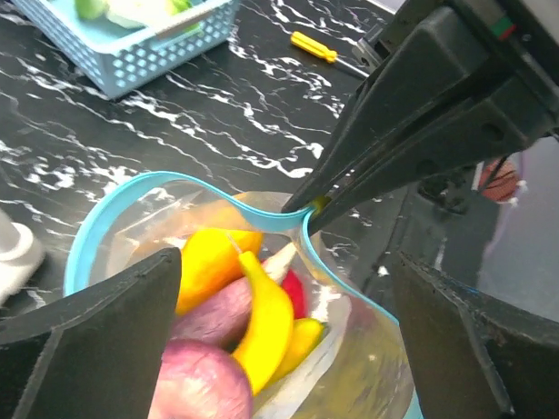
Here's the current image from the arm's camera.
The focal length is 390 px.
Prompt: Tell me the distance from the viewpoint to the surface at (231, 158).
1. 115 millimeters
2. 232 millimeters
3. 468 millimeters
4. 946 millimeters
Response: 3. 468 millimeters

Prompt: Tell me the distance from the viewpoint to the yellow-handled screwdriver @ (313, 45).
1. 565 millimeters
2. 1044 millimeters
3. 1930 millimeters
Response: 1. 565 millimeters

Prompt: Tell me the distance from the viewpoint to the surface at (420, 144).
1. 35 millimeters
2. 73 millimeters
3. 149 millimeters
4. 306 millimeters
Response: 3. 149 millimeters

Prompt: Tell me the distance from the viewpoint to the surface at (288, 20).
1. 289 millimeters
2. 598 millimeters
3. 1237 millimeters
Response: 2. 598 millimeters

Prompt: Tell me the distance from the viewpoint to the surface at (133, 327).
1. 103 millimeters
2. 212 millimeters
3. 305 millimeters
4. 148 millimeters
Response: 1. 103 millimeters

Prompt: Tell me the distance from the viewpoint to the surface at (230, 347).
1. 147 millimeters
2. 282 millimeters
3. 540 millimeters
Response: 2. 282 millimeters

